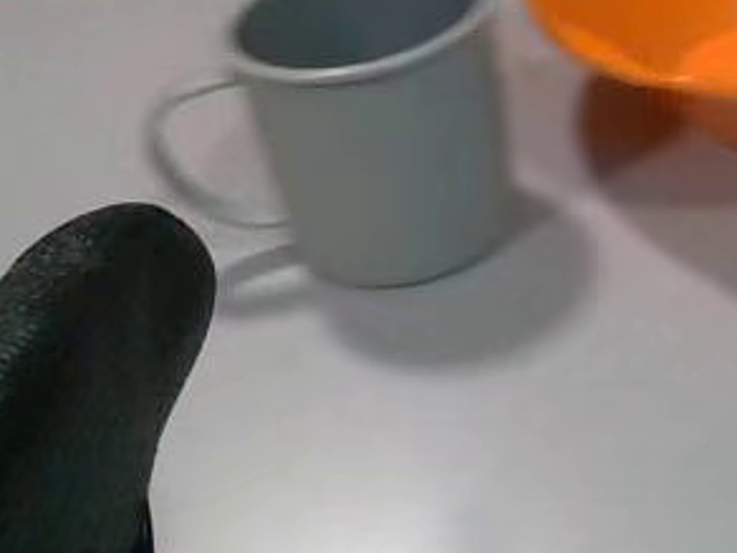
Checking pixel (465,435) against pixel (31,281), the one with less depth is pixel (31,281).
Between pixel (533,246) and pixel (109,243), the object deeper in the scene is pixel (533,246).
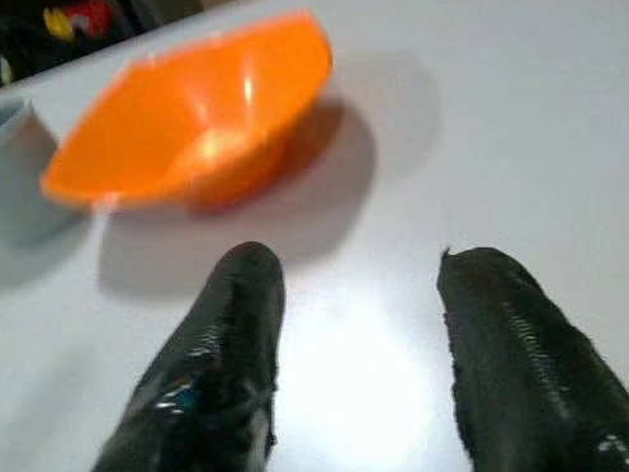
Checking pixel (14,307) against pixel (307,253), the one with less depth is pixel (307,253).
Between pixel (337,165) and pixel (349,448), the object deeper in the scene is pixel (337,165).
